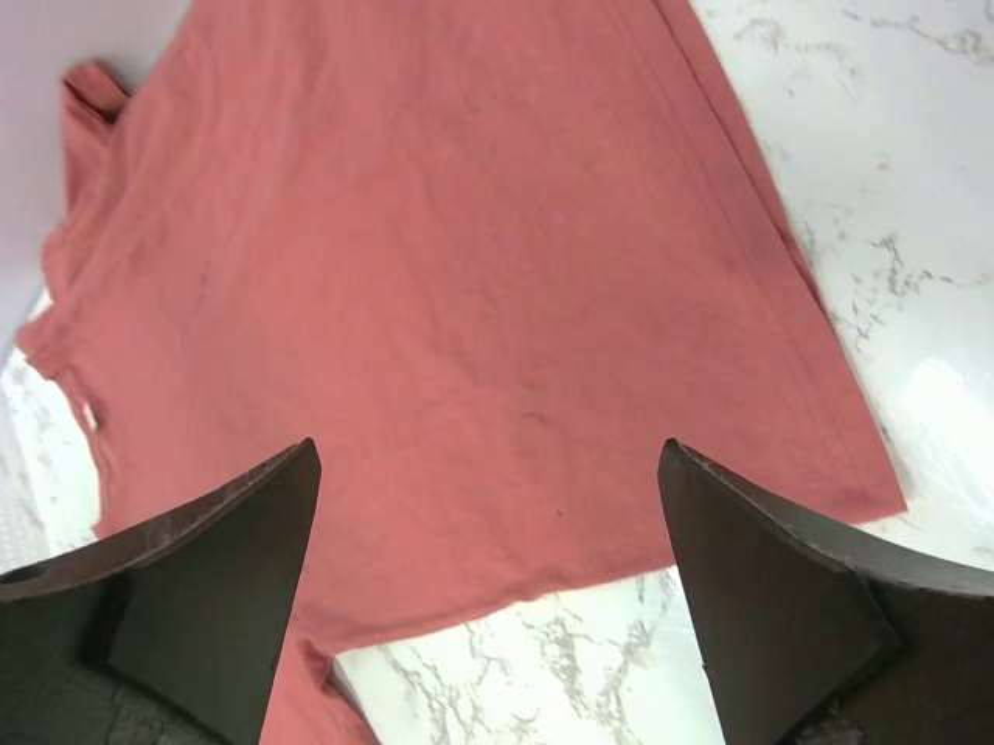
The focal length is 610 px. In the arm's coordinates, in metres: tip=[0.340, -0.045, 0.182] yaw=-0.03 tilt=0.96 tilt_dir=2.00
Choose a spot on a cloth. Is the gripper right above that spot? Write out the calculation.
Cloth: at (463, 244)
Where the gripper would land: (676, 405)
Gap right in the picture ≈ -0.120 m
Gap up in the picture ≈ 0.087 m
Picture right, in the arm's axes = (cos(yaw), sin(yaw)) = (cos(-0.03), sin(-0.03)) = (1.000, -0.030)
Picture up, in the arm's axes = (-sin(yaw), cos(yaw)) = (0.030, 1.000)
Move = gap right × picture right + gap up × picture up = -0.120 × (1.000, -0.030) + 0.087 × (0.030, 1.000) = (-0.117, 0.091) m
Target = tip + move = (0.340, -0.045) + (-0.117, 0.091) = (0.223, 0.046) m
Distance to move = √((-0.117)² + 0.091²) = 0.148 m
Lined up (within 0.02 m)? 0.148 ≥ 0.02, so no
